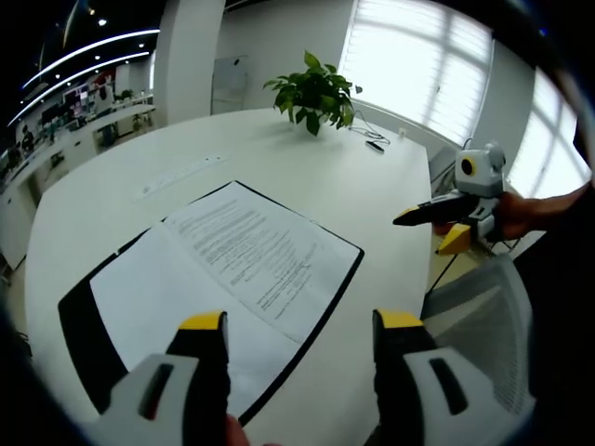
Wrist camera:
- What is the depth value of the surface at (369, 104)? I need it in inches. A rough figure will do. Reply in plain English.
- About 76 in from the camera.
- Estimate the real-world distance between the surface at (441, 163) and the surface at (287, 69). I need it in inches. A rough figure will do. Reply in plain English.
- I'd say 94 in.
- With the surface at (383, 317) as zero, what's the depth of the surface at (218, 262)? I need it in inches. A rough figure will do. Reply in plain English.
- That's about 6 in.
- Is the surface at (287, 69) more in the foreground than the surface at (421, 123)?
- nope
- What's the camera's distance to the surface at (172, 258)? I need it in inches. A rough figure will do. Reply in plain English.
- About 9 in.
